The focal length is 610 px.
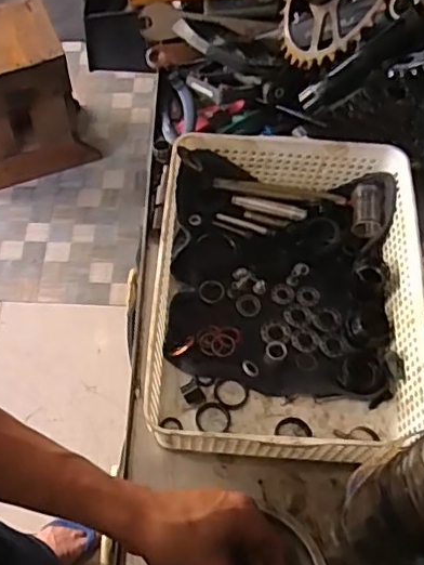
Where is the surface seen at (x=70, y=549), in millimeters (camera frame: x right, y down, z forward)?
(-305, 575, 1243)

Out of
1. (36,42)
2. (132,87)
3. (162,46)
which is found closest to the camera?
(162,46)

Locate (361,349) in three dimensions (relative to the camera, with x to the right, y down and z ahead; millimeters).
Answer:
(146, 68, 629)

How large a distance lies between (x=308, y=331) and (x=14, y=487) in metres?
0.344

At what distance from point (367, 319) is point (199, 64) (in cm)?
40.7

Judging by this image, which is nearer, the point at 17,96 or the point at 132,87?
the point at 17,96

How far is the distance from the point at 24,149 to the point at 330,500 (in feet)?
4.754

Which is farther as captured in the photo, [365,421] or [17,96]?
[17,96]

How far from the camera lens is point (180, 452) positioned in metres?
0.577

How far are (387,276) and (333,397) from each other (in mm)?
131

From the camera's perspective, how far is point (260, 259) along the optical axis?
0.671 m

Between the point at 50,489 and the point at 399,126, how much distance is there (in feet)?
1.848

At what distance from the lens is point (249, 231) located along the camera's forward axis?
2.288ft

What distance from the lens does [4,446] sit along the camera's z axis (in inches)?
16.14

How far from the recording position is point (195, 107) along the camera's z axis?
805 mm

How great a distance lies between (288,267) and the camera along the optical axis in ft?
2.196

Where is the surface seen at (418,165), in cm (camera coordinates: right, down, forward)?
(22.9, -13.1, 74.4)

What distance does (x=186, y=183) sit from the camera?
682 millimetres

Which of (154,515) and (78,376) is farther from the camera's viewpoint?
(78,376)

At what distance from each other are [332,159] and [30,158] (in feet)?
4.109

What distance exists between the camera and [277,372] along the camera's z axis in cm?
61.6

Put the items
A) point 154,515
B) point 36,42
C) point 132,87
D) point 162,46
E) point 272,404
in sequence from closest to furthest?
point 154,515, point 272,404, point 162,46, point 36,42, point 132,87

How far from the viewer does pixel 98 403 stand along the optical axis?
1.507 m
